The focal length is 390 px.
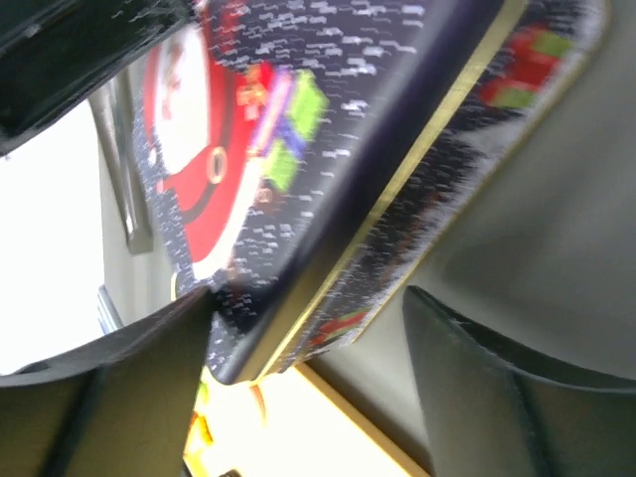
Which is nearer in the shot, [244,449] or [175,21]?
[175,21]

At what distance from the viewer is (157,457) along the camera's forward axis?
0.088 meters

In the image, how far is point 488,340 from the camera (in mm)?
91

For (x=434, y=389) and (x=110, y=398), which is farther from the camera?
(x=434, y=389)

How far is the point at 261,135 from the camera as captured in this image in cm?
11.3

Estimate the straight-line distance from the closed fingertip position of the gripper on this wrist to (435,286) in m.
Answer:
0.049

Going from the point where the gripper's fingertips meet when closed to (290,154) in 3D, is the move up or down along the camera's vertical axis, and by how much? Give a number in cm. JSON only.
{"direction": "up", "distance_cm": 4.3}

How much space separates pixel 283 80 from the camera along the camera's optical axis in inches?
4.01

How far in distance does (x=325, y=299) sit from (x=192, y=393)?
0.160ft

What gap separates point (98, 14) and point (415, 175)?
11.9 centimetres

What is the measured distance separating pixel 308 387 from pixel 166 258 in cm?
24.5

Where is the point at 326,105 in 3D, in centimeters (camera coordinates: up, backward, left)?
(3.2, -9.1, -0.2)

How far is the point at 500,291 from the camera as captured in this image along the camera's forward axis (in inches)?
5.13

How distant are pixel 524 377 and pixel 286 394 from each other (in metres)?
0.200

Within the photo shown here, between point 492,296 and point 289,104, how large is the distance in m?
0.092

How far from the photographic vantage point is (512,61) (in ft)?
0.296

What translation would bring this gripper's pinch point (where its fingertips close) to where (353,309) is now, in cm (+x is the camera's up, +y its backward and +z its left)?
(-0.6, -0.1, -1.7)

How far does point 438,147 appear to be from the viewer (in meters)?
0.100

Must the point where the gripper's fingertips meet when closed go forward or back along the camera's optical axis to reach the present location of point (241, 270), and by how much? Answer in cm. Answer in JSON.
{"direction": "back", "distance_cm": 2.2}

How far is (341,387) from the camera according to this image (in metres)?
0.203

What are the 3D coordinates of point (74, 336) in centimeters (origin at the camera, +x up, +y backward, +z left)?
(-19.0, -77.3, 48.9)

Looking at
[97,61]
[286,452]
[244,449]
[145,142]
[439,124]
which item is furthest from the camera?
[244,449]

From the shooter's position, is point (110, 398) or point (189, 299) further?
point (189, 299)

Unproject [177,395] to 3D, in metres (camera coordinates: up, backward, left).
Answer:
(-0.040, -0.101, 0.037)

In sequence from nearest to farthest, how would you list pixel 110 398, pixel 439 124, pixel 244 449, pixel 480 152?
pixel 110 398, pixel 439 124, pixel 480 152, pixel 244 449

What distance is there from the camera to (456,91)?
0.083 metres
